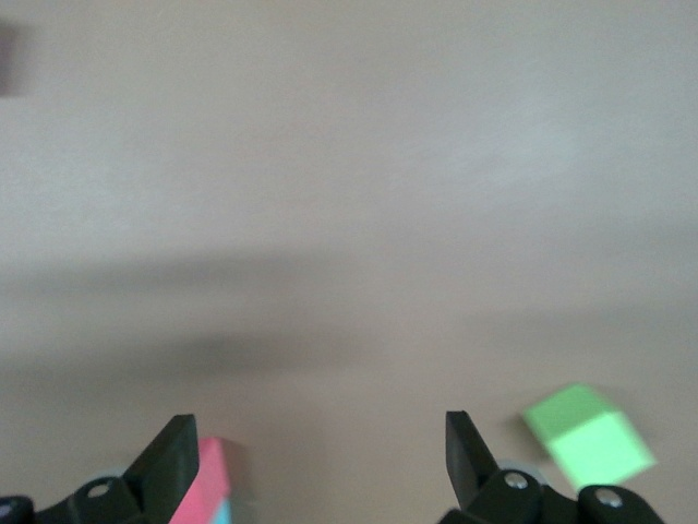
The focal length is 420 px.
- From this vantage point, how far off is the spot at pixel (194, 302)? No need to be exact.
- 0.41 m
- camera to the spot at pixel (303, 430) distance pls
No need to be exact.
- 0.42 m
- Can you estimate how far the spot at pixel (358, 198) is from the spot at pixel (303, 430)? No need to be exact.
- 0.23 m
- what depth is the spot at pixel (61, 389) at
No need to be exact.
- 0.42 m
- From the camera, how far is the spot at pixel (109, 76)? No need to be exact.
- 0.38 m
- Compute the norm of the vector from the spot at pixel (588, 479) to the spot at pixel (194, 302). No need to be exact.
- 0.38 m
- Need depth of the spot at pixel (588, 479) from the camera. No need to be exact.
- 0.35 m
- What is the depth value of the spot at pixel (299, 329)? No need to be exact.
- 0.41 m
